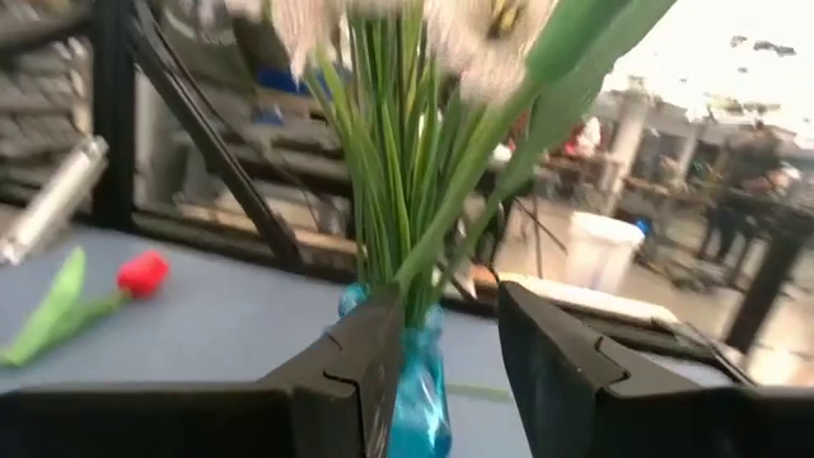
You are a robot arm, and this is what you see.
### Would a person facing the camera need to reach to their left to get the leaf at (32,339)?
No

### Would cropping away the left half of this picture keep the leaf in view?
No

